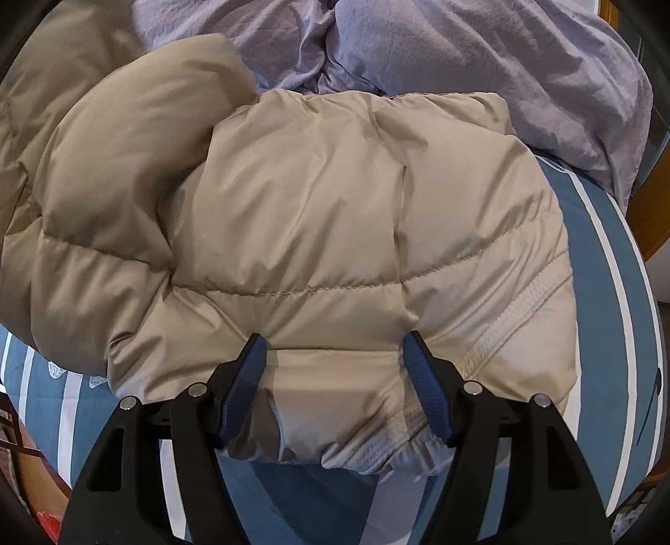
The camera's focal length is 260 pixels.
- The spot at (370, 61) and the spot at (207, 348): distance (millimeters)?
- Approximately 354 mm.
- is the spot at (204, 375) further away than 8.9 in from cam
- No
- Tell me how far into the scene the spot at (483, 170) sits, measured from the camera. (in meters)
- The camera is 0.101 m from the spot at (483, 170).
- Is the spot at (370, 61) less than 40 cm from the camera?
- Yes
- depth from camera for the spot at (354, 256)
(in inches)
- It's 4.0 in away.
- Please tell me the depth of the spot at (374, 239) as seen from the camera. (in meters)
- About 0.103 m from the camera.
